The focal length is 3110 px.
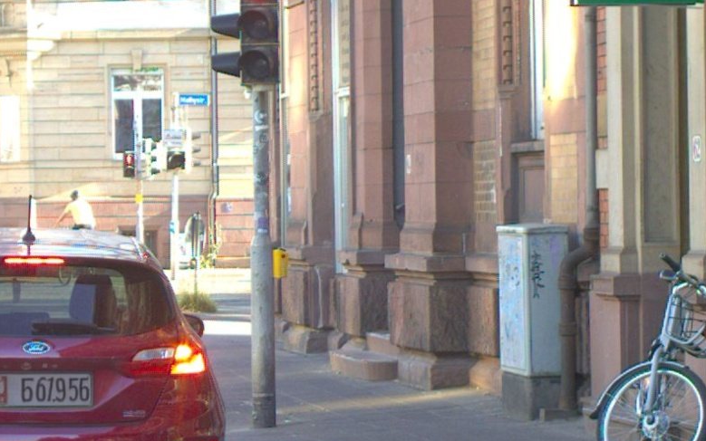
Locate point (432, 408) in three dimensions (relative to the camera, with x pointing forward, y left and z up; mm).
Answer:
(22076, -568, -1327)

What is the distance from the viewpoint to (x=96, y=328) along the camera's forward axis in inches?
509

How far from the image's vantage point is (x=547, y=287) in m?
20.5

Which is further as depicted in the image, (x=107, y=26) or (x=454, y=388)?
(x=107, y=26)

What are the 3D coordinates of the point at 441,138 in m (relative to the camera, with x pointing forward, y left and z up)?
(24.33, -0.69, 0.64)

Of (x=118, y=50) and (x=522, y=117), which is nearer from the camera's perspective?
(x=522, y=117)

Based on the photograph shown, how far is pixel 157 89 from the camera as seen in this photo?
71.8m

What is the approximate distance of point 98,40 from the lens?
235 ft

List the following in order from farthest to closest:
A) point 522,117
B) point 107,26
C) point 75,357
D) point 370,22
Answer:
1. point 107,26
2. point 370,22
3. point 522,117
4. point 75,357

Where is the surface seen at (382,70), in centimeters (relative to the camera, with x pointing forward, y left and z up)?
(2679, -25, 129)

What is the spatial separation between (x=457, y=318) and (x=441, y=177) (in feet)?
4.49

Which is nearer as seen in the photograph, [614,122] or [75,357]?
[75,357]

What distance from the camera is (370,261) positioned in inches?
1142

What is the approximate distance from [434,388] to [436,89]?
2.42 meters

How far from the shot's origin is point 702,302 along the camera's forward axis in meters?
16.3

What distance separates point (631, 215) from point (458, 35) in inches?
158

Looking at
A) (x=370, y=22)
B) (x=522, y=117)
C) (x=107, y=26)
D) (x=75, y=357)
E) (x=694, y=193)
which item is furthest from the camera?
(x=107, y=26)

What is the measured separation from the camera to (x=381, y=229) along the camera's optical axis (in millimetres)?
26569

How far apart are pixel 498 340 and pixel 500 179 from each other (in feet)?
4.02

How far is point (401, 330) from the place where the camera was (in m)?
26.2

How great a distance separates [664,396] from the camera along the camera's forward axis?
16872 mm

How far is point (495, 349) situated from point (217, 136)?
1529 inches

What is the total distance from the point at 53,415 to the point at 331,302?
52.5ft
